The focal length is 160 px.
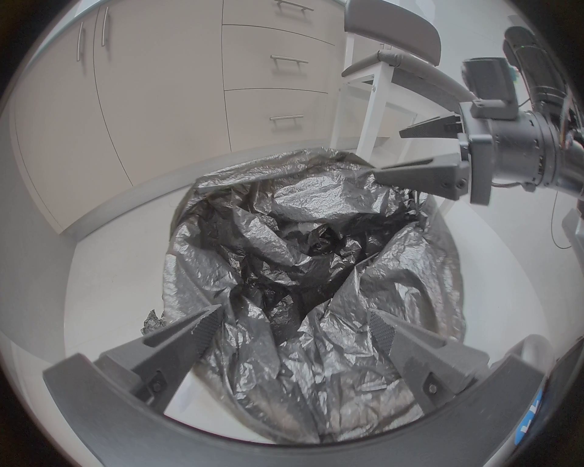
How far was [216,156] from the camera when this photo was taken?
0.511m

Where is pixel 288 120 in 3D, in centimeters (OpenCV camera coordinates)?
(-1.3, -46.2, 56.0)

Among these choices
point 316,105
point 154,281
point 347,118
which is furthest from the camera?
point 347,118

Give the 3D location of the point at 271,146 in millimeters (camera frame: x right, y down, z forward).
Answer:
(-87, -377, 625)

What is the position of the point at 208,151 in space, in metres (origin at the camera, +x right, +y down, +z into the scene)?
(-0.294, -0.291, 0.478)

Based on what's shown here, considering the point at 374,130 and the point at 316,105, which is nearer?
the point at 374,130

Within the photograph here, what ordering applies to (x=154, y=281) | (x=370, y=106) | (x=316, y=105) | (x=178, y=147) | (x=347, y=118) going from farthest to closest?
(x=347, y=118) > (x=316, y=105) > (x=178, y=147) > (x=154, y=281) > (x=370, y=106)

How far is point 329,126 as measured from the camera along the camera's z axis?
68.2cm

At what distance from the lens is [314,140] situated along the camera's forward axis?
0.714m

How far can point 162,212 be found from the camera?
46.0cm

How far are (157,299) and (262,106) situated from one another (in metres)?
0.671

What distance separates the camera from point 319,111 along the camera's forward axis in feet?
1.951

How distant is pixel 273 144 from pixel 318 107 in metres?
0.267

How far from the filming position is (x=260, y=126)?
0.518 meters

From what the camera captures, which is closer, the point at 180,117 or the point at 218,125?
the point at 180,117

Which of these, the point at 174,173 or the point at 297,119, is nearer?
the point at 174,173

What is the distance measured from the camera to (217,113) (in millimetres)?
406

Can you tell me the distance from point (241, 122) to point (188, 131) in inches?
7.33

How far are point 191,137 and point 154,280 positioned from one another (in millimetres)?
442

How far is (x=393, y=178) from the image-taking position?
0.109 m

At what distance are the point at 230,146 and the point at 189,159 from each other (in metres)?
0.154

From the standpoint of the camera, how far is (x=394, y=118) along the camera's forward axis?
0.893m

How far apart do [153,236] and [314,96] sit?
31.31 inches
